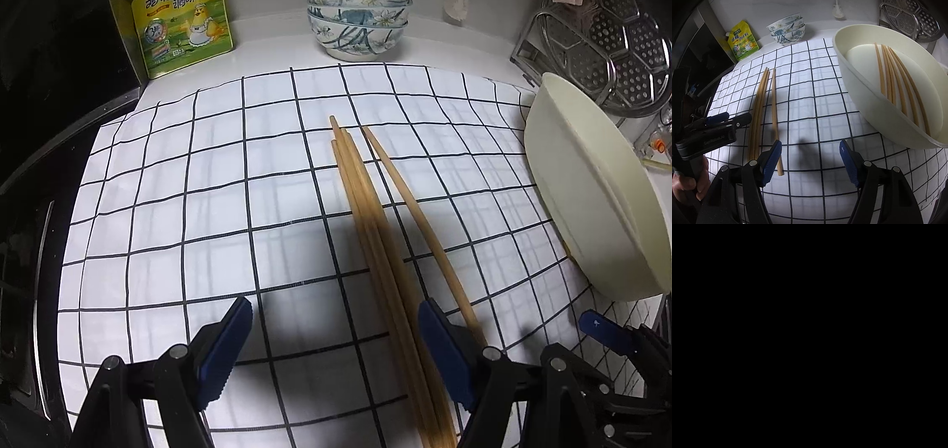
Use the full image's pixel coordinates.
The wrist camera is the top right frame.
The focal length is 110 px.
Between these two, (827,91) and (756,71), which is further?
(756,71)

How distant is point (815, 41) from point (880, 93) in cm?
25.2

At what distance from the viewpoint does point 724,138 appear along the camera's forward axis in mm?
82

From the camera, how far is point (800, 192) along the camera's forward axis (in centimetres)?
11.8

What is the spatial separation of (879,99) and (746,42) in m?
0.499

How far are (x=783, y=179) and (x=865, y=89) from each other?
152mm

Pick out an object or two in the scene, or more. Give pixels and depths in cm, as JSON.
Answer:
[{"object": "single chopstick", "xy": [773, 103], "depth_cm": 18.9}, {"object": "cream basin", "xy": [855, 96], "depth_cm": 12.2}]

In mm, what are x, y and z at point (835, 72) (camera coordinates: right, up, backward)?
(49, 92, -196)

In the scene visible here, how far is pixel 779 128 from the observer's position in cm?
16.6

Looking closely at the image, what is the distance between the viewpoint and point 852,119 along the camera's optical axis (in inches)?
5.87

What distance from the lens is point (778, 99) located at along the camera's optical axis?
19.3 centimetres

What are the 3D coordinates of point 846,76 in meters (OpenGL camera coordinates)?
(0.042, 0.049, -0.114)

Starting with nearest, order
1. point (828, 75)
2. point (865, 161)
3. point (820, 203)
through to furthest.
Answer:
point (865, 161), point (820, 203), point (828, 75)

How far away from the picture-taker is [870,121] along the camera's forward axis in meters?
0.122

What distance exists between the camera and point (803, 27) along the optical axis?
23.7cm

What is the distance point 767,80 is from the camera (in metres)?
0.224

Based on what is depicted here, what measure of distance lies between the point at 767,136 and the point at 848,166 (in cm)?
13.3

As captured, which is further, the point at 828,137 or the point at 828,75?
the point at 828,75
